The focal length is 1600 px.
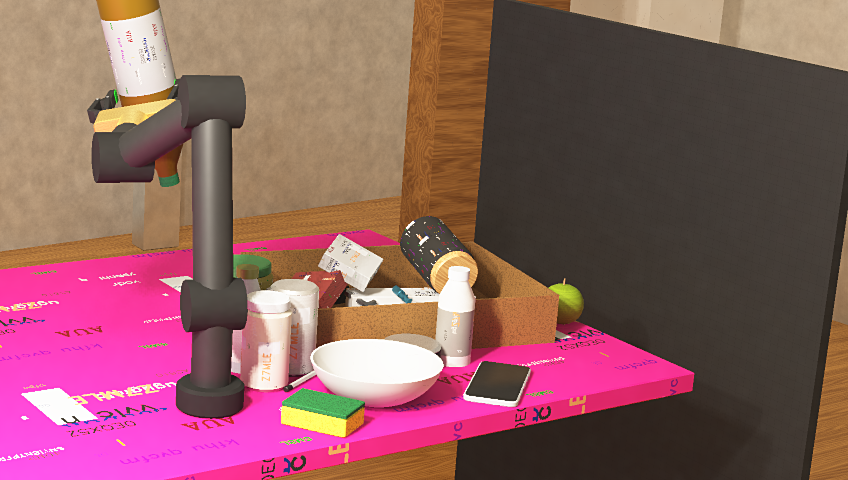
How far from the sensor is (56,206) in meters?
5.34

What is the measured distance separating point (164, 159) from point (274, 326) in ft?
1.44

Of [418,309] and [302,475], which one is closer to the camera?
[418,309]

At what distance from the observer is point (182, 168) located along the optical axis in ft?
18.53

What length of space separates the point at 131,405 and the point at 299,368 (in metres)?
0.25

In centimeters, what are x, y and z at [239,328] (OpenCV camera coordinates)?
(-23.2, 11.1, 201.5)

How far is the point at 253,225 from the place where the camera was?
578.7 centimetres

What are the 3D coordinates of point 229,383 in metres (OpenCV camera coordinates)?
(-0.247, 0.182, 2.039)

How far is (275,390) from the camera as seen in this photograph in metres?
2.12

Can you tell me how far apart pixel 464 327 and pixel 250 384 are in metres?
0.33

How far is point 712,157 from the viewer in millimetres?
2605

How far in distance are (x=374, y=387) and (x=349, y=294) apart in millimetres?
413

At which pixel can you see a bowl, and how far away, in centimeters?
[376,368], 218.8 centimeters

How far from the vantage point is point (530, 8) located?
9.649 feet

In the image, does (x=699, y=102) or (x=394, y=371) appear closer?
(x=394, y=371)

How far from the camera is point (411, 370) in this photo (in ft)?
7.13

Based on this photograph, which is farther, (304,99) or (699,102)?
(304,99)

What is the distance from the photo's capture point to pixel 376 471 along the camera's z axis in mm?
3721
